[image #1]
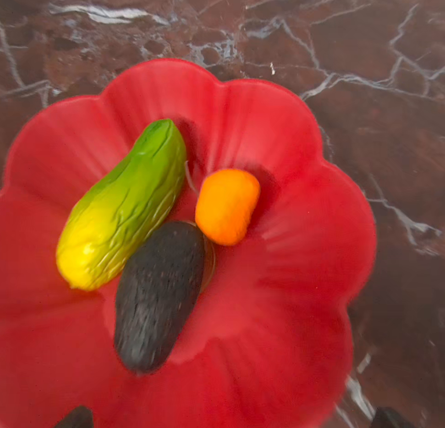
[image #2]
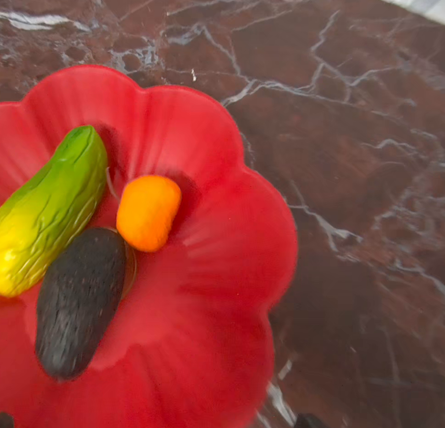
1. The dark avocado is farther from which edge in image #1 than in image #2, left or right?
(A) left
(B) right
(A) left
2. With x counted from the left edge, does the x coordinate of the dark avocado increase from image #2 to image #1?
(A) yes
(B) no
(A) yes
